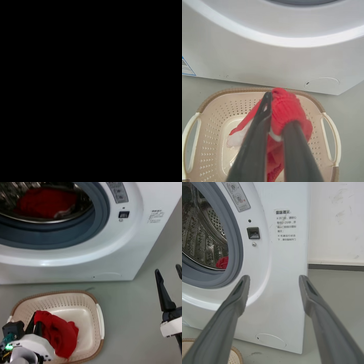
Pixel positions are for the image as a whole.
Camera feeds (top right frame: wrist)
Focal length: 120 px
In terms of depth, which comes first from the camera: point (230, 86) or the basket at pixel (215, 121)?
the basket at pixel (215, 121)
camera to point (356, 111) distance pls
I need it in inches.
about 19.7 inches
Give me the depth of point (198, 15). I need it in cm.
about 22.4 centimetres
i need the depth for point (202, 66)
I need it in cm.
about 37.2 centimetres
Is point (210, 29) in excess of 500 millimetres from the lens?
no
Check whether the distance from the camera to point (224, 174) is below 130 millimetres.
no
